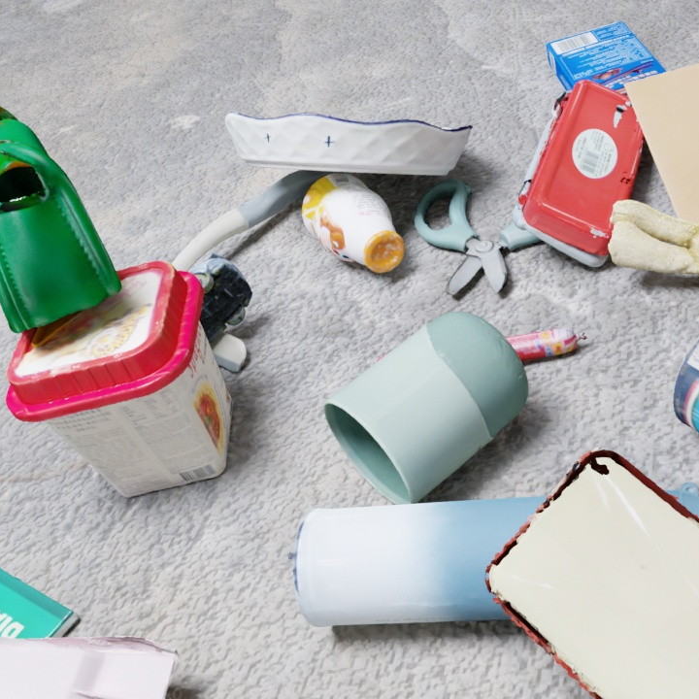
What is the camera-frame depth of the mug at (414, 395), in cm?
56.1
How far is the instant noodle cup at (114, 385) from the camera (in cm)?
58.7
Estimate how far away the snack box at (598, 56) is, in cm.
87.1
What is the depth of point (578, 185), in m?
0.699
